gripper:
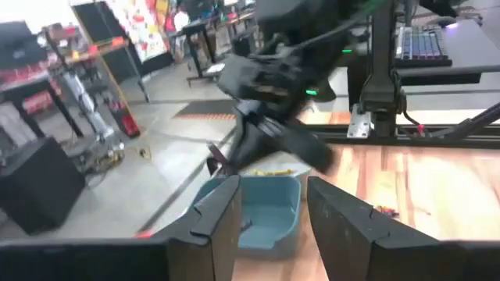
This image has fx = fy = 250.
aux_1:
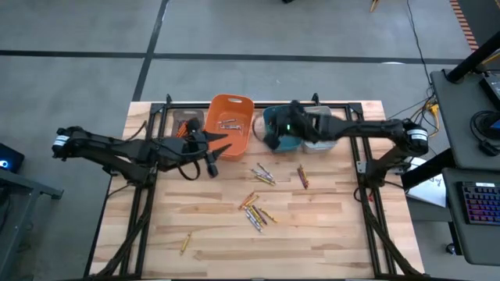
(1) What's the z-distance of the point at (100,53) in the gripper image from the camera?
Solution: The estimated depth of the point at (100,53) in the gripper image from the camera is 336.8 centimeters.
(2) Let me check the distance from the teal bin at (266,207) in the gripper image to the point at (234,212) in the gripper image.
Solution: The distance of the teal bin at (266,207) in the gripper image from the point at (234,212) in the gripper image is about 46.1 centimeters.
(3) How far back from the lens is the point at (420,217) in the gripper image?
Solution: The image puts the point at (420,217) in the gripper image at a depth of 43.1 centimeters.
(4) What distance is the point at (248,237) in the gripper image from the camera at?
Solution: The distance from the camera to the point at (248,237) in the gripper image is 47.7 centimeters.
